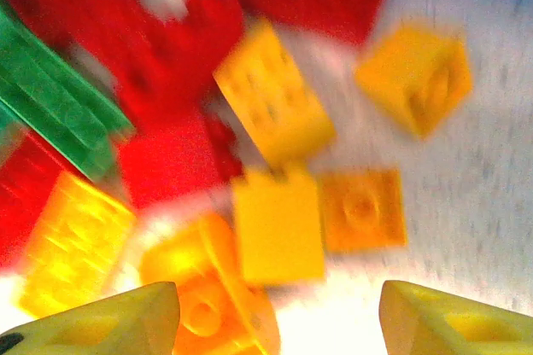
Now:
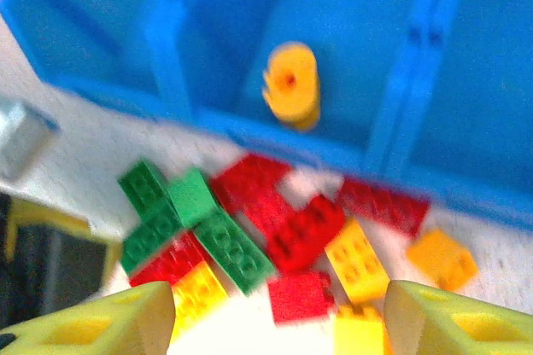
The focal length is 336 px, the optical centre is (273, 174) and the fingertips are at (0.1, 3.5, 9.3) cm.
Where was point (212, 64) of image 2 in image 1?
out of view
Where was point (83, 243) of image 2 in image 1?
out of view
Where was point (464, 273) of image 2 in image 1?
[451, 91]
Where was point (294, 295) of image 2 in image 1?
[165, 159]
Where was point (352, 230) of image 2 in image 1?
[260, 42]
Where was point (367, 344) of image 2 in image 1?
[295, 224]
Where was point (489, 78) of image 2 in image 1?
out of view
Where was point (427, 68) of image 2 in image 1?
out of view
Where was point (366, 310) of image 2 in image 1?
[289, 169]
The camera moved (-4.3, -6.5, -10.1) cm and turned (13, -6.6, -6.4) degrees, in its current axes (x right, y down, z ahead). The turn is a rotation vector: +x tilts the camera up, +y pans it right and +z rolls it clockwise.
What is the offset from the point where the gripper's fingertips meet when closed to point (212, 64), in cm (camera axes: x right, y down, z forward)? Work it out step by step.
In image 1: out of view, so can't triangulate
Depth by eye ~ 25.0 cm
Right of the camera = (x - centre x) * depth / focal length = (212 - 273) * 25.0 / 336 = -4.5 cm
Down from the camera = (y - centre y) * depth / focal length = (64 - 174) * 25.0 / 336 = -8.2 cm
Offset = (right, down, depth) - fingertips = (-4.5, -8.2, 25.0) - (0.1, 3.5, 9.3) = (-4.6, -11.7, 15.7) cm
Would the fingertips close on that exact spot? no
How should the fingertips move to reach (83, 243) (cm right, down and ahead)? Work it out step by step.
In image 1: out of view, so can't triangulate
Depth by eye ~ 19.7 cm
Right of the camera ~ -11.3 cm
Down from the camera ~ 4.1 cm
Offset = (right, down, depth) - fingertips = (-11.3, 4.1, 19.7) - (0.1, 3.5, 9.3) = (-11.4, 0.6, 10.4) cm
Would the fingertips close on that exact spot? no
